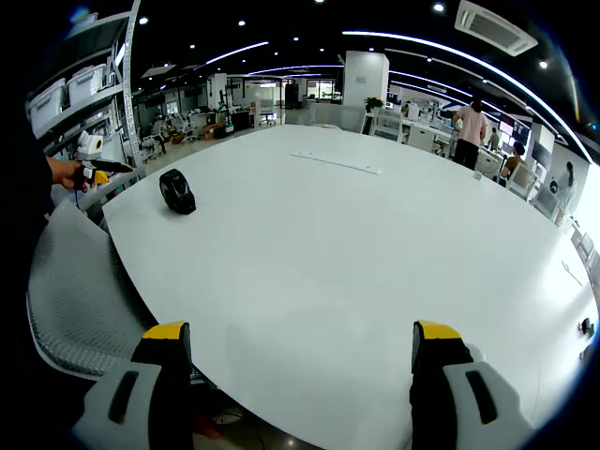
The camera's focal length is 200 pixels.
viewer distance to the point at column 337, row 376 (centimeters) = 15.3
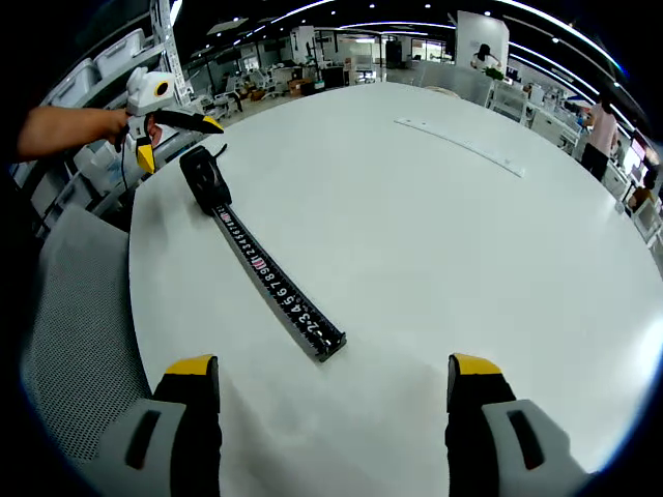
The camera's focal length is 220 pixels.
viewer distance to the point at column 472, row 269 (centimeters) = 17.7
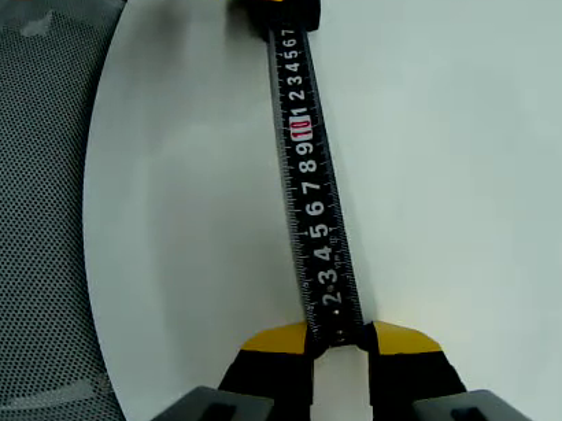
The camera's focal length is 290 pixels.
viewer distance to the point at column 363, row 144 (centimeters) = 13.8
